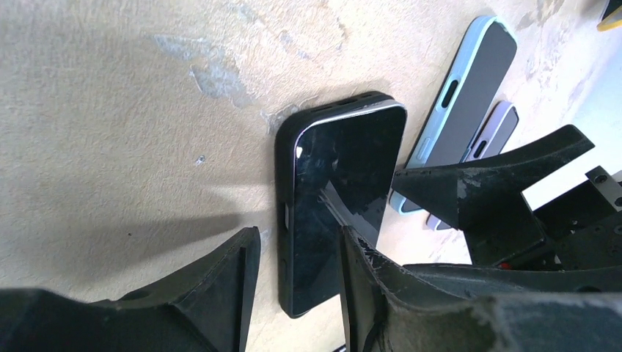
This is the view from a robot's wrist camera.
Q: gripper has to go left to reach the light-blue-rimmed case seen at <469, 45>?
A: No.
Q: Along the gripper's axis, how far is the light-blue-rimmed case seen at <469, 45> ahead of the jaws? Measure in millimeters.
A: 119
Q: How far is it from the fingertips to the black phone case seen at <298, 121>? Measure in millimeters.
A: 51
